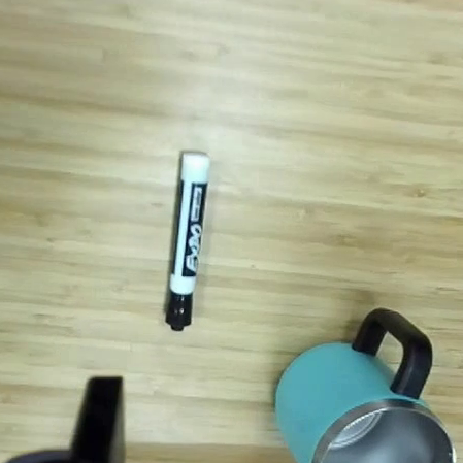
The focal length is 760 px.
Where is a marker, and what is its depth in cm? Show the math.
Location: (195, 163)
Edge pixels: (178, 330), (195, 153)
Size in pixels = sqrt((195 - 178)**2 + (330 - 153)**2) = 178 px
True size ~ 12.3 cm
Distance from the camera = focal length * true size / size in pixels = 760 * 12.3 / 178 = 52.5 cm
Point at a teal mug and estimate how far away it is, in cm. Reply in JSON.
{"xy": [369, 436], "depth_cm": 52.8}
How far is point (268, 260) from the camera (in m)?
0.534
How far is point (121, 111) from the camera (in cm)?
48.5
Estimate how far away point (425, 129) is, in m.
0.515
